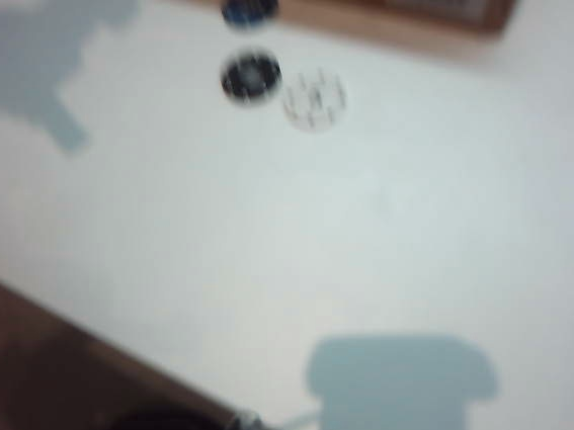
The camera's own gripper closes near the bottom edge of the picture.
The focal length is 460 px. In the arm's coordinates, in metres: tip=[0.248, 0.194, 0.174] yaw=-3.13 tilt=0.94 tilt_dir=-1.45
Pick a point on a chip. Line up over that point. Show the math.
Chip: pixel (250, 78)
Spot straight below the gripper: (315, 423)
Error right in the picture ≈ -0.042 m
Error up in the picture ≈ 0.209 m
Picture right, in the arm's axes = (cos(yaw), sin(yaw)) = (cos(-3.13), sin(-3.13)) = (-1.000, -0.012)
Picture up, in the arm's axes = (-sin(yaw), cos(yaw)) = (0.012, -1.000)
Move = error right * picture right + error up * picture up = -0.042 * (-1.000, -0.012) + 0.209 * (0.012, -1.000) = (0.045, -0.208) m
Goal = tip + move = (0.248, 0.194) + (0.045, -0.208) = (0.293, -0.014) m
Distance to move = sqrt(0.045^2 + (-0.208)^2) = 0.213 m
Already lined up (within 0.02 m)? 0.213 >= 0.02, so no
